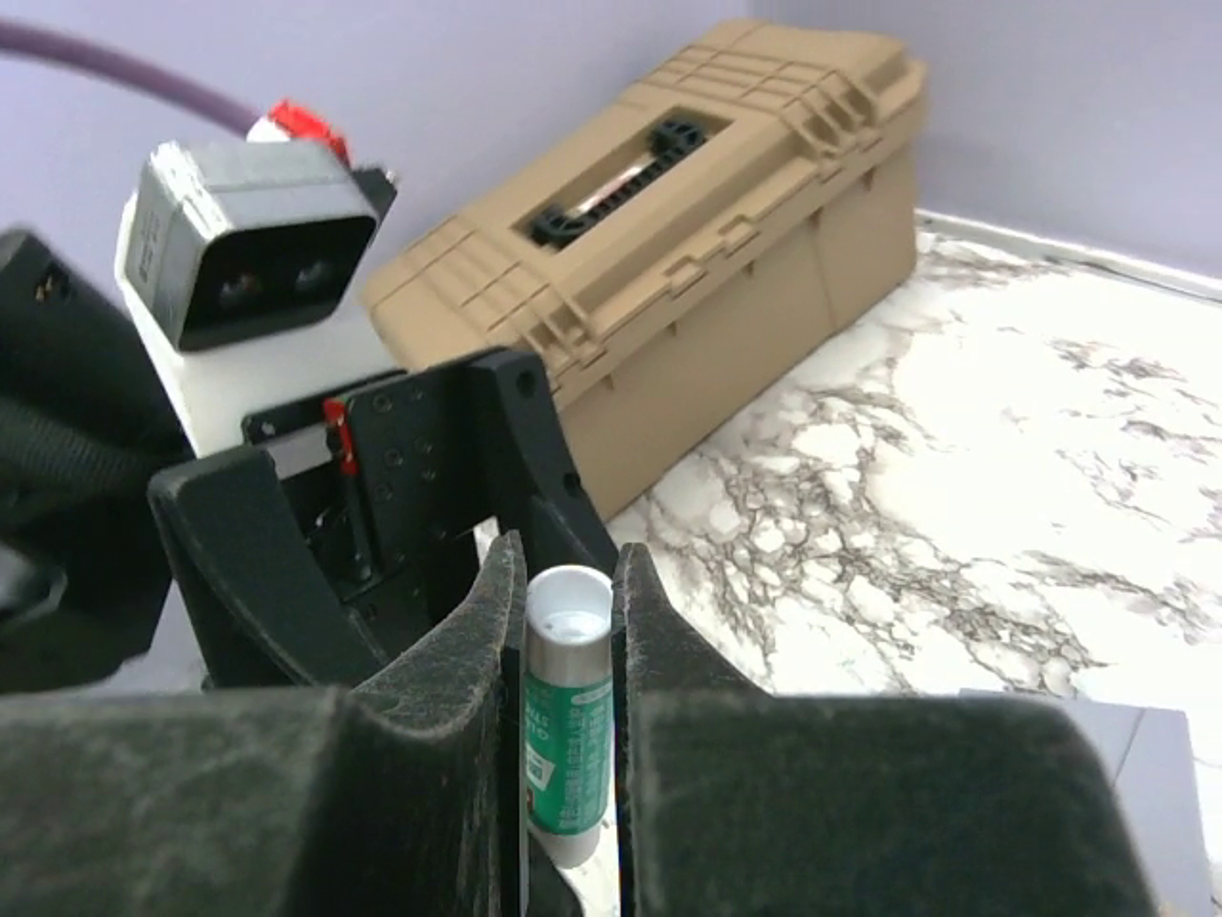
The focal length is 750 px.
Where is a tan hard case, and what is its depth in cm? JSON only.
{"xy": [757, 249], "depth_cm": 53.3}
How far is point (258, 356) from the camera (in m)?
0.18
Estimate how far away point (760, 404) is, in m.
0.66
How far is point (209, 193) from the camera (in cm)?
14.6
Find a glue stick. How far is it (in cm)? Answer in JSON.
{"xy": [569, 726], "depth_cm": 11.7}
